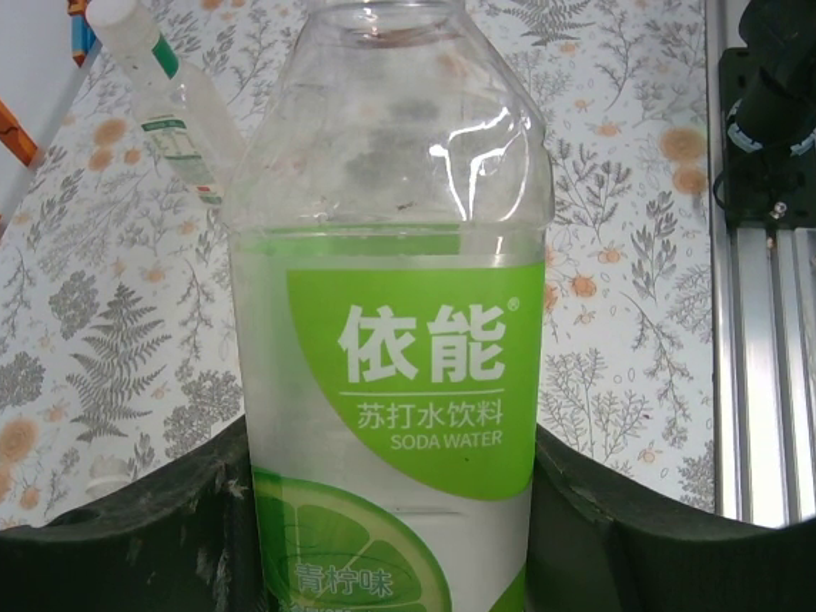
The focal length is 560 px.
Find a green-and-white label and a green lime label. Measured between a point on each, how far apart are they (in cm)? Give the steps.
Green-and-white label: pixel (169, 134), depth ≈ 47.0 cm
Green lime label: pixel (353, 578), depth ≈ 9.8 cm
Offset across the image ≈ 28.2 cm
Depth offset = 47.0 − 9.8 = 37.2 cm
Distance = √(offset across the image² + depth offset²) = √(28.2² + 37.2²) = 46.7 cm
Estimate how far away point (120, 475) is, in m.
0.46
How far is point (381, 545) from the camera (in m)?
0.10
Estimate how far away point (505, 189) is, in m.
0.08
